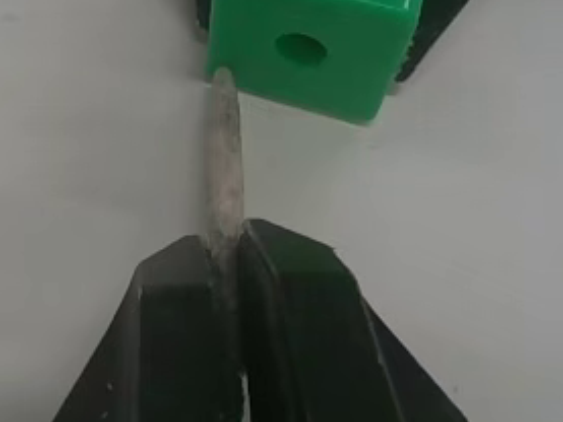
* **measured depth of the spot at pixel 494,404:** 114 mm
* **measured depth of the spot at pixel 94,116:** 124 mm
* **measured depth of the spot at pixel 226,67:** 125 mm
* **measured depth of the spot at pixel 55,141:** 121 mm
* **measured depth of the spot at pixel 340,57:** 118 mm
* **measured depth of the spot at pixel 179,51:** 131 mm
